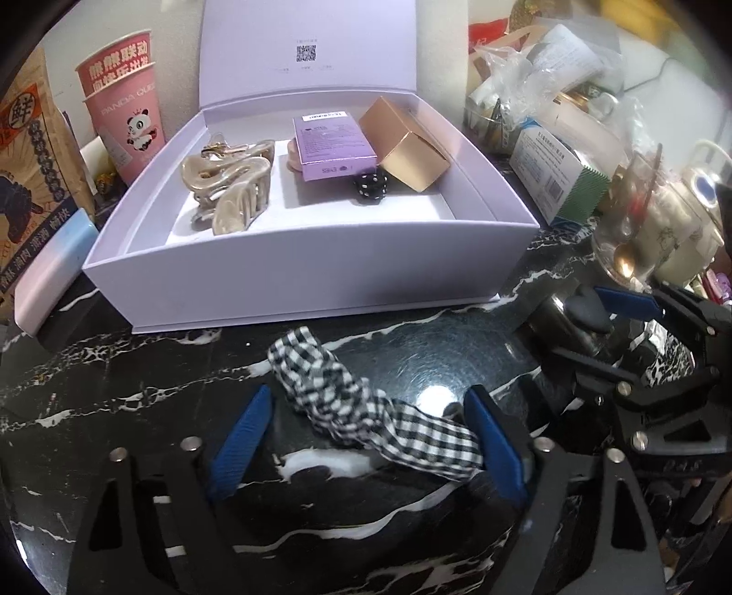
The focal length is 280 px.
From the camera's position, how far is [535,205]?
229 millimetres

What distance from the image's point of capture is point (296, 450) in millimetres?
108

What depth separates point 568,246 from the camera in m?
0.199

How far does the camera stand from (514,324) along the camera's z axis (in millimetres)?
150

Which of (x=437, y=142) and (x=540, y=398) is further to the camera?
(x=437, y=142)

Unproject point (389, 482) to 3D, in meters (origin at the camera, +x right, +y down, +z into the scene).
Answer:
(0.010, 0.073, 0.103)

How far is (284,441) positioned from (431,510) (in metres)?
0.071

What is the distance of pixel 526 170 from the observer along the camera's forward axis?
0.236 meters

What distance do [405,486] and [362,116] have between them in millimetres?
290

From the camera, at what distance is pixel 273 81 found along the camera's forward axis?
197 millimetres

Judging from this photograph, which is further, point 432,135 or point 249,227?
point 432,135

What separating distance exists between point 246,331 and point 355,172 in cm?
12.4

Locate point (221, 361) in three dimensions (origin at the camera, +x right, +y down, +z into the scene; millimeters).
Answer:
(-72, 26, 127)

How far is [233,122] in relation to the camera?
0.219 meters

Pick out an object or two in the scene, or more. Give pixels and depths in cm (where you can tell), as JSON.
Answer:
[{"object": "open lilac box", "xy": [311, 270], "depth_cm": 11.4}, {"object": "black-and-white gingham scrunchie", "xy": [366, 403]}, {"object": "purple carton", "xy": [330, 146], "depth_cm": 17.1}, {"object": "brown printed bag", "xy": [32, 174]}, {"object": "gold carton", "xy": [403, 142], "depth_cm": 16.4}]

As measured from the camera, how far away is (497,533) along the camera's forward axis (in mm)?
88

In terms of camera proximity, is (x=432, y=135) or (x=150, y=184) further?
(x=432, y=135)

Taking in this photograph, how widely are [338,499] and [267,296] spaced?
0.312 feet
